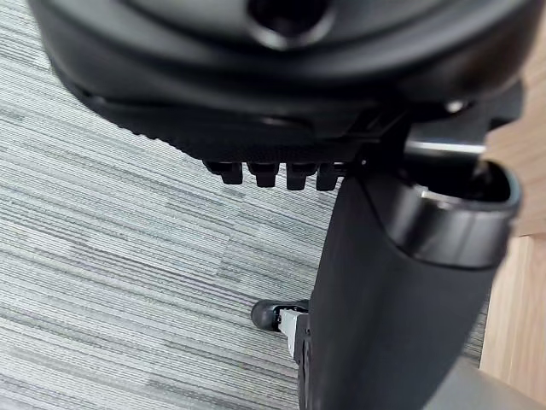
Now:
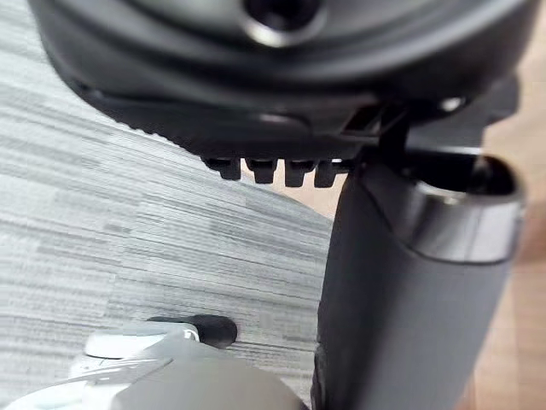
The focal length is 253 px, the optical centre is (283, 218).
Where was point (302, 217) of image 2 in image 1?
hidden
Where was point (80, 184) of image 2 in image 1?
hidden
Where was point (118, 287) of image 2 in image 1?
[223, 255]
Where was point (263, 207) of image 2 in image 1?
hidden
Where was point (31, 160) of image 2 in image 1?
hidden
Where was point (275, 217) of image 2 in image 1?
hidden
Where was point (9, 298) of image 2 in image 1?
[132, 256]
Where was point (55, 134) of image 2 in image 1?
hidden
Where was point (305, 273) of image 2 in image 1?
hidden
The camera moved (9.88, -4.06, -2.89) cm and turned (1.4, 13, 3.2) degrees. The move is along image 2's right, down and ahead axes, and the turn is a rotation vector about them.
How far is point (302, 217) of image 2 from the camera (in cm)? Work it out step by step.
In image 1: hidden, so can't triangulate
Depth by eye ≈ 70.2 cm
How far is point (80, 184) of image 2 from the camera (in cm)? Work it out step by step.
In image 1: hidden, so can't triangulate
Depth by eye ≈ 52.8 cm
